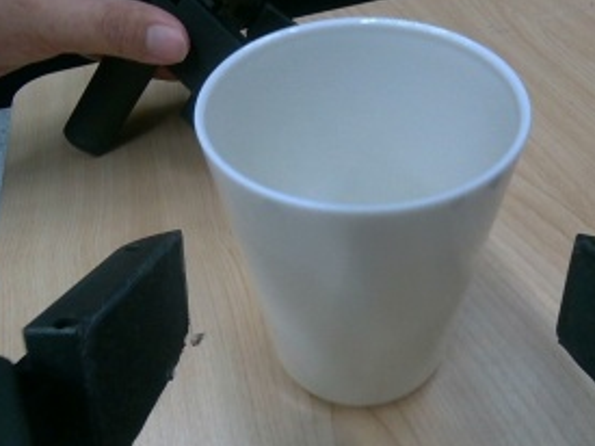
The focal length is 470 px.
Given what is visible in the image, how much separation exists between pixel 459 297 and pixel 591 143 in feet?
0.547

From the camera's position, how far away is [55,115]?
30.2cm

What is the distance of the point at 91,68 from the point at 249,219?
0.965ft

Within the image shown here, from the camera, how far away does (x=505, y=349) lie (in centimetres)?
16.7

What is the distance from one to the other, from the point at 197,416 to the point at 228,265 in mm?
66

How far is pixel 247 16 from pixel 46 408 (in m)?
0.243

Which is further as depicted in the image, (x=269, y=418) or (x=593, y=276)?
(x=269, y=418)

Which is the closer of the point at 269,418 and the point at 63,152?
the point at 269,418

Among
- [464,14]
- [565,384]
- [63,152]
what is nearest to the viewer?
[565,384]

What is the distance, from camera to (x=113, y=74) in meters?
0.242

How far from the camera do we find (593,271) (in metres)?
0.081

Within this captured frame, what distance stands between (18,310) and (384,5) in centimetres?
32.2

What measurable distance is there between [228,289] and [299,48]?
105 mm

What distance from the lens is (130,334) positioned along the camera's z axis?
0.073m

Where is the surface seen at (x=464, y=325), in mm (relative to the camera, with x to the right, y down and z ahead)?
(64, 39, 175)

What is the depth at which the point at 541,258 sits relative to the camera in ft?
0.632

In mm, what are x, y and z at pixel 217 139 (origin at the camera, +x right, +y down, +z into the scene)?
(-19, -20, 118)

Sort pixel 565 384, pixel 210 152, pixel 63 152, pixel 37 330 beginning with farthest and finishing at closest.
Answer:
pixel 63 152, pixel 565 384, pixel 210 152, pixel 37 330

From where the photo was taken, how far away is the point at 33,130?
293mm

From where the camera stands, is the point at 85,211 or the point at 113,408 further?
the point at 85,211

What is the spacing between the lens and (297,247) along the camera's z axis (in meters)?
0.097

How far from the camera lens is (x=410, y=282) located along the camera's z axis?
0.342 ft

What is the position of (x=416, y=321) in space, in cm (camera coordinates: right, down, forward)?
(3.1, 2.6, 12.0)
